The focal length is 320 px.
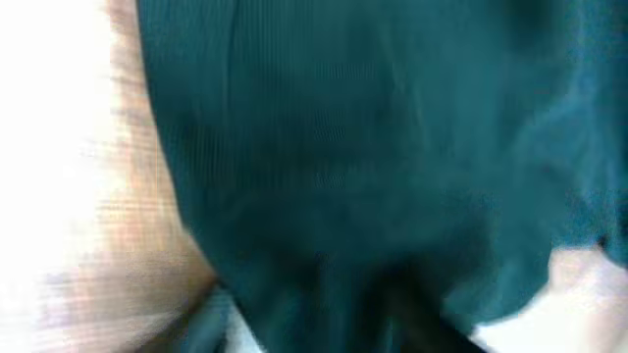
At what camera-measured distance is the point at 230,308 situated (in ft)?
0.272

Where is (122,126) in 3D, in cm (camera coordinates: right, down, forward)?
(-4.2, -1.1, 6.9)

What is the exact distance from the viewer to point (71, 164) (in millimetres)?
67

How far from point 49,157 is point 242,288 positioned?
57 millimetres

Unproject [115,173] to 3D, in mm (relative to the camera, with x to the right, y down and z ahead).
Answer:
(-45, -1, 71)

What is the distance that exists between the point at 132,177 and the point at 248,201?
29 mm

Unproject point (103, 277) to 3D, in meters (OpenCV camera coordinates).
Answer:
(-0.053, 0.025, 0.080)

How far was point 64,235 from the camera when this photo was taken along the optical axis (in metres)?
0.072

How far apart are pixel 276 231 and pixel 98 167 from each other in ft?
0.156

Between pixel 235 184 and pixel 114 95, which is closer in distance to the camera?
pixel 114 95

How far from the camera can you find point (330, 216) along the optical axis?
0.330 ft

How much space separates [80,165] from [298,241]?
0.193ft

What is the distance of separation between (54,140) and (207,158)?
3.1cm

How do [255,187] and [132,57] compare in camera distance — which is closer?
[132,57]

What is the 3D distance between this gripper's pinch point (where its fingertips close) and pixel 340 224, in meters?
0.022

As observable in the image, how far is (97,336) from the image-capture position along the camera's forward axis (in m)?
0.085

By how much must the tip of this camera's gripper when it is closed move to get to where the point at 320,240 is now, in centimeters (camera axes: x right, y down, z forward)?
(0.3, -1.4, 0.5)

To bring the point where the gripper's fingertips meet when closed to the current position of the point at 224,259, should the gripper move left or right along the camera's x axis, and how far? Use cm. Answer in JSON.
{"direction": "left", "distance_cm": 2.5}

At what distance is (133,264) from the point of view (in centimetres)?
8.2

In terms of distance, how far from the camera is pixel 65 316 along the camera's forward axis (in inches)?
3.10

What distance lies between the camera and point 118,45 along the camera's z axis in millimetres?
64

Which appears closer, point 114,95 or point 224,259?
point 114,95

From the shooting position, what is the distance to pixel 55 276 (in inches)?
2.92
